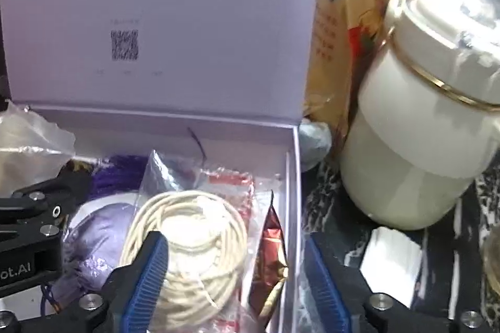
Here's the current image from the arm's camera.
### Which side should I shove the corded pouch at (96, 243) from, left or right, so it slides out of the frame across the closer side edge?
right

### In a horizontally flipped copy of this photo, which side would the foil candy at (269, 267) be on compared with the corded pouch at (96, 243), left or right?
left

